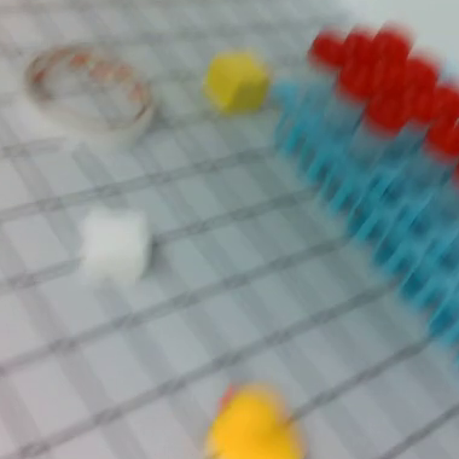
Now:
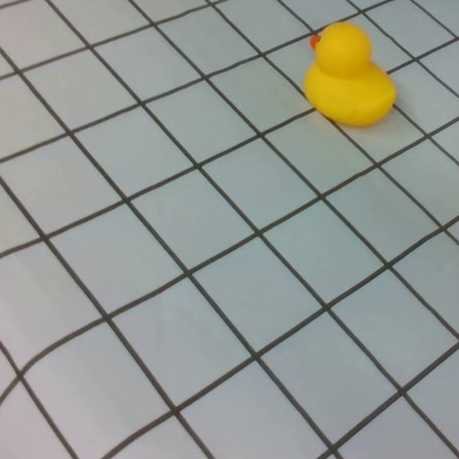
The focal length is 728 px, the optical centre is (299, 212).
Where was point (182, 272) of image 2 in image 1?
out of view
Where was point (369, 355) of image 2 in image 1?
out of view
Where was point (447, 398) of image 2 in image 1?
out of view
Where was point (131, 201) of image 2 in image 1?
out of view
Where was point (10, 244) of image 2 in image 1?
out of view
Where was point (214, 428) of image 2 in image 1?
out of view
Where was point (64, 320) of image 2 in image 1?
out of view
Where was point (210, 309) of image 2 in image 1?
out of view
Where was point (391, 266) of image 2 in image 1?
out of view
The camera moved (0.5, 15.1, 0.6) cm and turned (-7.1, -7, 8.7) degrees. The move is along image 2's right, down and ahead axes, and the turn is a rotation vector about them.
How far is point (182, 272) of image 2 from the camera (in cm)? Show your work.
In image 1: out of view, so can't triangulate
Depth by eye: about 32.5 cm
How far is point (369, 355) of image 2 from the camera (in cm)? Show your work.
In image 1: out of view, so can't triangulate
Depth by eye: about 31.8 cm
